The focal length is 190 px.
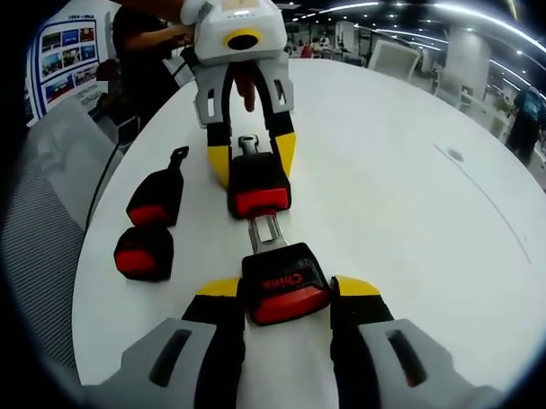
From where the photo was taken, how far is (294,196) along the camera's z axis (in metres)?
0.190

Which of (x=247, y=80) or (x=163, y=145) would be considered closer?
(x=247, y=80)

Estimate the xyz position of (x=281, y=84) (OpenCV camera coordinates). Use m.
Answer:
(0.007, -0.120, 0.162)

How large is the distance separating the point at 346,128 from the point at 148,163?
13.54 inches

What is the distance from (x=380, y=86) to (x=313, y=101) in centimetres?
41.7

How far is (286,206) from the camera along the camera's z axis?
0.171 meters

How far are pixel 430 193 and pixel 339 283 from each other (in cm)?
17.9

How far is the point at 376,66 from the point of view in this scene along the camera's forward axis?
947mm

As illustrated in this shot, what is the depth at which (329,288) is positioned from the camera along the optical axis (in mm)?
107

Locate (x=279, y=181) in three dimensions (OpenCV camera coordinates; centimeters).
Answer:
(0.5, -2.1, 16.6)

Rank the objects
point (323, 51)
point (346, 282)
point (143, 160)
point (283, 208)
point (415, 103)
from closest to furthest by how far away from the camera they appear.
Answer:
point (346, 282), point (283, 208), point (143, 160), point (415, 103), point (323, 51)

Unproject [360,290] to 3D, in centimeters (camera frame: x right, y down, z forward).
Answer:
(4.5, 4.6, 8.5)

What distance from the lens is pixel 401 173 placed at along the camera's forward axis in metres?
0.200

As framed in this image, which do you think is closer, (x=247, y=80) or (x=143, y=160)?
(x=247, y=80)

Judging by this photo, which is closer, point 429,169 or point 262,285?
point 262,285

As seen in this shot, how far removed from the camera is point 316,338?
102 millimetres

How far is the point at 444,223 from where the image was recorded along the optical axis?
0.466 feet

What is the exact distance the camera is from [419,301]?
0.332ft

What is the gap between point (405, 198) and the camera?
173mm

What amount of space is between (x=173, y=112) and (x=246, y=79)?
15.56 inches

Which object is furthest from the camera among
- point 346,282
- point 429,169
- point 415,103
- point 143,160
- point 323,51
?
point 323,51

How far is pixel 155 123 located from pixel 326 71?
78.8 cm

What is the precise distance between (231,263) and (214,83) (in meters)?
0.165
